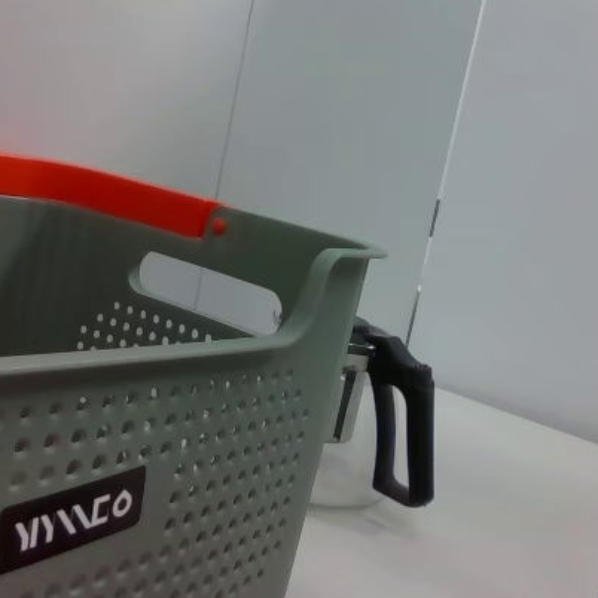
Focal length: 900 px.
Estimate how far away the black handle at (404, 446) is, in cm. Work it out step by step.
Real size: about 10.8 cm
Opposite edges: (392, 337), (412, 506)
Apparent size = sqrt((412 - 392)^2 + (506 - 337)^2) = 170 px
Distance from the camera = focal length * real size / apparent size = 900 * 10.8 / 170 = 57.2 cm
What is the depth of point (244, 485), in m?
0.367
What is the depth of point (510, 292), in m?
0.968
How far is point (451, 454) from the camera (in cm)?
78.7
